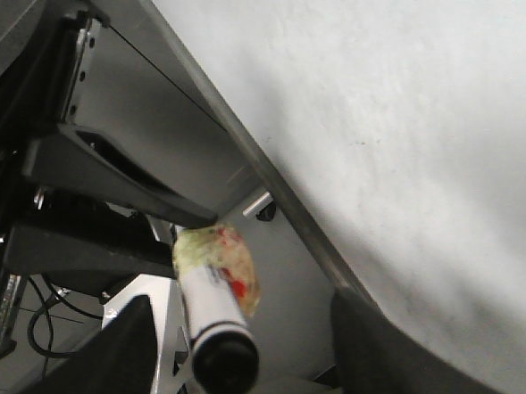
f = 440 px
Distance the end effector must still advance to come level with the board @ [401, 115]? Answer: 8.5 centimetres
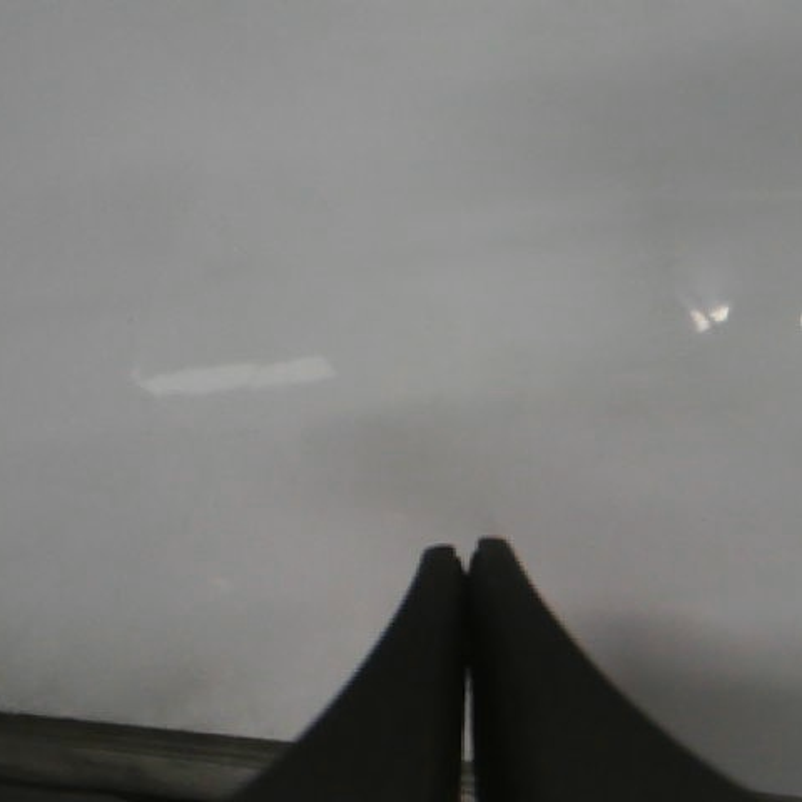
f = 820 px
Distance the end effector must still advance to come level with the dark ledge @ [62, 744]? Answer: 10.5 centimetres
